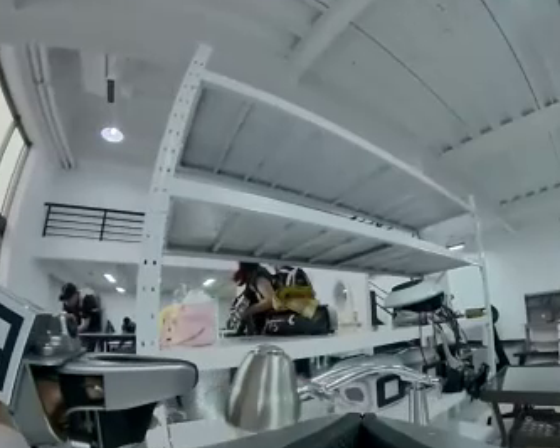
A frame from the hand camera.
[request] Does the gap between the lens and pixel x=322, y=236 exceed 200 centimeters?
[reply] no
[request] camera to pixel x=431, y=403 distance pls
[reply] 86.5 centimeters
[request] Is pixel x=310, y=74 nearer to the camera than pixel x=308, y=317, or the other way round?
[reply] pixel x=308, y=317
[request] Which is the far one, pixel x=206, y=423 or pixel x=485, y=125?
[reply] pixel x=485, y=125
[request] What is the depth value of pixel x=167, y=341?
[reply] 69.7 centimeters
